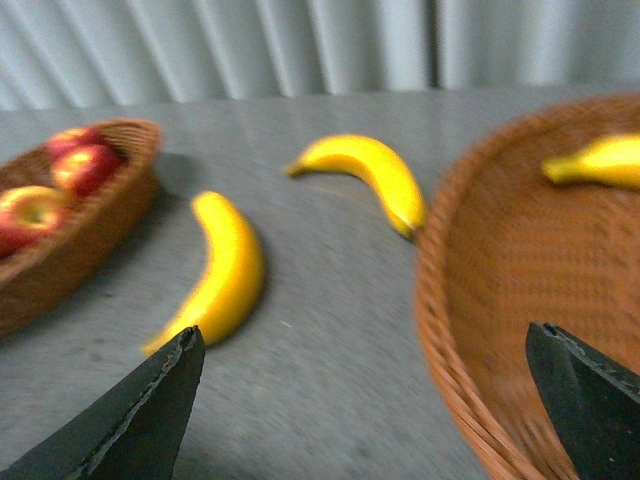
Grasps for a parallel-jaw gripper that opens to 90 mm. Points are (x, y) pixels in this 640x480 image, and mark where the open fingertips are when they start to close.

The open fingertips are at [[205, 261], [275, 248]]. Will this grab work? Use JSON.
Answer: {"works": true}

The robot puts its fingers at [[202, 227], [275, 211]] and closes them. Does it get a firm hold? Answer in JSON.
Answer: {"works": false, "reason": "off_balance"}

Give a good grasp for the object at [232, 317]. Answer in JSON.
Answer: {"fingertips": [[207, 269], [275, 254]]}

